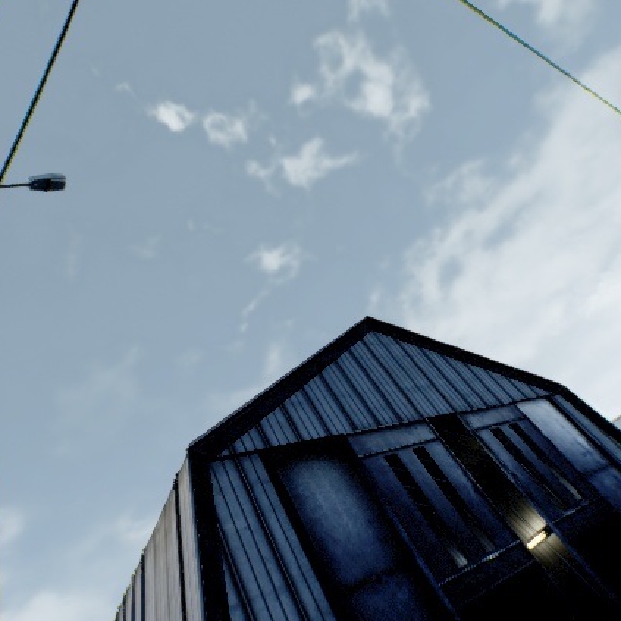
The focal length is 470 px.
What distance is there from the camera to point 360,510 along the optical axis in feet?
49.7

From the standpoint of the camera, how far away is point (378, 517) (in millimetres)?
15213

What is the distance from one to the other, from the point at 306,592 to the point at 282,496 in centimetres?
256

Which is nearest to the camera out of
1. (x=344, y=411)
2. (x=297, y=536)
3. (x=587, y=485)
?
(x=297, y=536)

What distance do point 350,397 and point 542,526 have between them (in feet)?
63.8

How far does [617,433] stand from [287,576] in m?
22.4

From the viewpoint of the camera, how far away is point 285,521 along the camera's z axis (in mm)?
13151

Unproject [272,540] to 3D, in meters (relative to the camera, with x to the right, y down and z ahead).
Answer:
(-0.98, 6.24, 12.53)

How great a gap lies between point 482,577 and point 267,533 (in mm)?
6930

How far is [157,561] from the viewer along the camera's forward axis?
47.5 ft

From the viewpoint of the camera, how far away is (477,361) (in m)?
26.0

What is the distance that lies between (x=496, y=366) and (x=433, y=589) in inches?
613

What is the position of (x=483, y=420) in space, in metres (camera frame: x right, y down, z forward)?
(7.96, 5.14, 21.17)

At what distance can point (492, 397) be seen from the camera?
2357 centimetres

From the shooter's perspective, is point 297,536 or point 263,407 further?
point 263,407

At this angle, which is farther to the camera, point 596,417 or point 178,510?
point 596,417

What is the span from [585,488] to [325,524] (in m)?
13.1

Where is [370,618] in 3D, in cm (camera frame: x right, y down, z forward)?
(165, 831, 1242)

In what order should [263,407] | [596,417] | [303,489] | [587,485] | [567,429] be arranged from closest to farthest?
[303,489] < [263,407] < [587,485] < [567,429] < [596,417]

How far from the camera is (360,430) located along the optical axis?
1711 cm

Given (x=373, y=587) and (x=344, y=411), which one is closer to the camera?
(x=373, y=587)

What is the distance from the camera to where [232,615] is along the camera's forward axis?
1068cm

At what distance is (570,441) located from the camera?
2324 cm
